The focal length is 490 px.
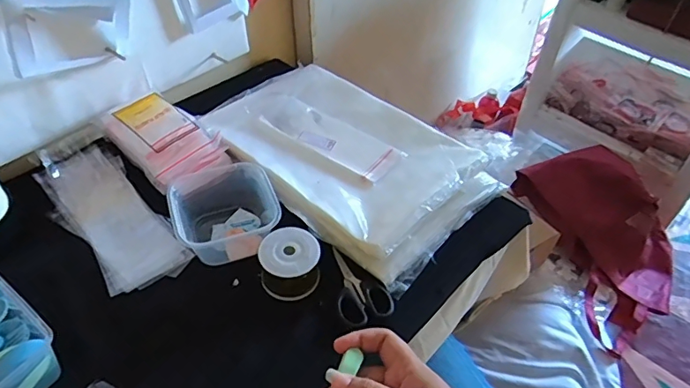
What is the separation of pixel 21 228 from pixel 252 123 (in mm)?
318

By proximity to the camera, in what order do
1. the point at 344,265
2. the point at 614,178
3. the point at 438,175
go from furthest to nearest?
the point at 614,178, the point at 438,175, the point at 344,265

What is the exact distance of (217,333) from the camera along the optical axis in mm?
545

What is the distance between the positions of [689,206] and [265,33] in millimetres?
1383

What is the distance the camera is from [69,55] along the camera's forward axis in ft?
2.10

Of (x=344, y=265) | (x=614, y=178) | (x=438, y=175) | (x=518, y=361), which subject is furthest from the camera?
(x=614, y=178)

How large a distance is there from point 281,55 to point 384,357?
72.0cm

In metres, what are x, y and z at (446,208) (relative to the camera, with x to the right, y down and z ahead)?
(0.134, 0.019, 0.647)

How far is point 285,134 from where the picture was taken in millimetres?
710

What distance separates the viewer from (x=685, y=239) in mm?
1400

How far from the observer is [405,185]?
0.64 metres

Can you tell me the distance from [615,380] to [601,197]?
0.41 m

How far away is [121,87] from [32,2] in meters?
0.17

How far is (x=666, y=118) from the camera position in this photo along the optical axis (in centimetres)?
124.5

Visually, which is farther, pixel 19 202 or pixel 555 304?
pixel 555 304

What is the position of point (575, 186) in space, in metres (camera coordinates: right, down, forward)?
(0.543, -0.018, 1.158)

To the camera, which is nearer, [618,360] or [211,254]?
[211,254]

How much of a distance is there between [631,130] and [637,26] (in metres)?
0.28

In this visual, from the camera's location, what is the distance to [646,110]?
130.1cm

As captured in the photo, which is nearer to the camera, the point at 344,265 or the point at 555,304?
the point at 344,265

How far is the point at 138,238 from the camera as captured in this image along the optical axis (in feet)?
1.98

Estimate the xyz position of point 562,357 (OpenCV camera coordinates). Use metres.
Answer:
(0.454, 0.342, 1.028)

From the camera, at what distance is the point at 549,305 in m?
1.09
